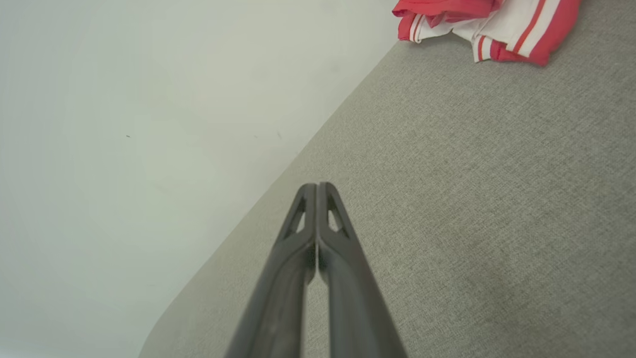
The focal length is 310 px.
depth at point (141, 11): 53.8 cm
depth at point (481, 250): 17.7 cm
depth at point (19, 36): 53.1 cm
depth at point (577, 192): 15.4 cm
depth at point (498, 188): 18.8 cm
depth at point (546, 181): 16.9 cm
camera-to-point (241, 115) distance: 63.8 cm
